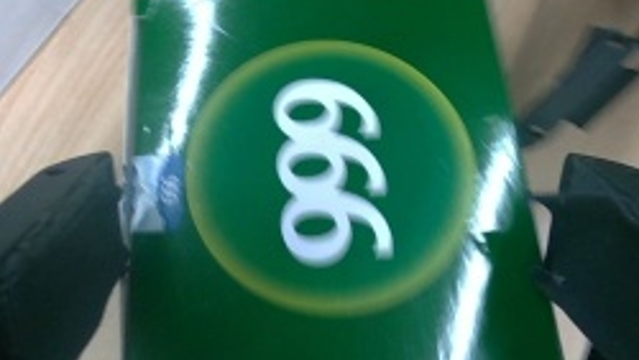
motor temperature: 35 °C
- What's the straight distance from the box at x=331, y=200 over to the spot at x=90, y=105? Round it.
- 12 cm.
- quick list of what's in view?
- green box, black gripper fingers, wood-look surface, blurry dark object
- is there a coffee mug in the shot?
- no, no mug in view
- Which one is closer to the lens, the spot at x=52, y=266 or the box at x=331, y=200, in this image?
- The spot at x=52, y=266.
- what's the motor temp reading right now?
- 35 °C
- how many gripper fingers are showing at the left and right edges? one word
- Two
